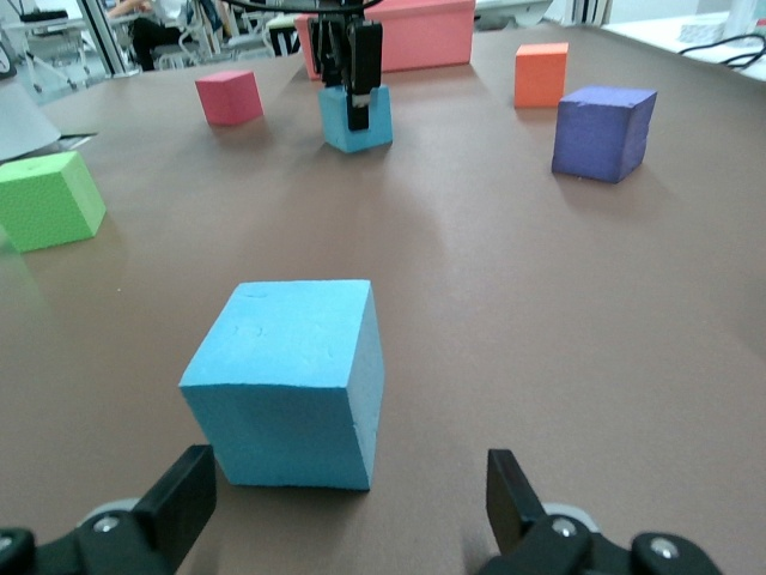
(1) After rotating the image a quarter turn to the right, would the green cube seen at (x=52, y=204) sit above or below the carried blue block seen at (x=378, y=134)?
[A] above [B] below
Solution: [A] above
(2) Explaining to a person looking back at the camera: is the carried blue block seen at (x=378, y=134) on their left or right relative to the green cube seen at (x=52, y=204)?
[A] right [B] left
Solution: [B] left
(3) Was the camera aimed too far right to have the red block seen at (x=230, y=98) centred?
[A] yes [B] no
Solution: [A] yes
